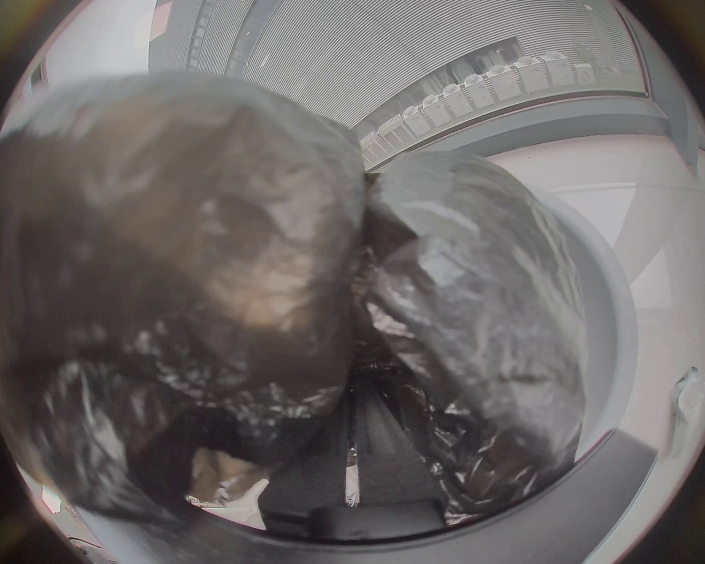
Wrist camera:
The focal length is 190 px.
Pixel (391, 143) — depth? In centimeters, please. 50.1 centimeters
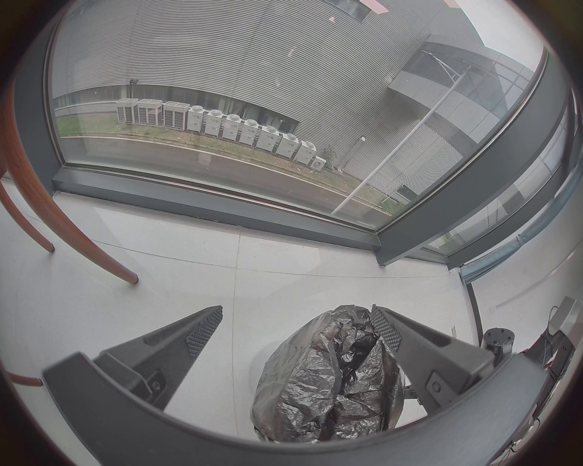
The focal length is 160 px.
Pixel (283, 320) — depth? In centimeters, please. 40.3 centimeters
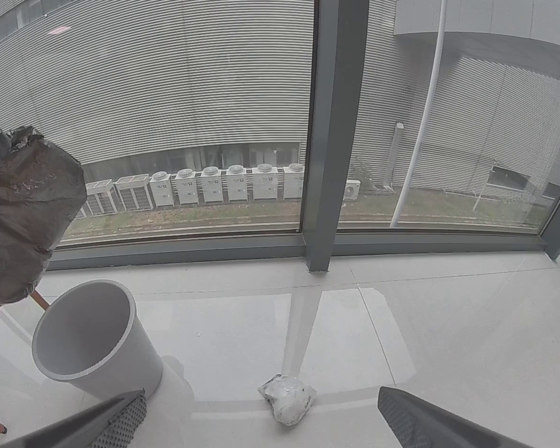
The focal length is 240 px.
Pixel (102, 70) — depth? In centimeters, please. 54.3 centimeters
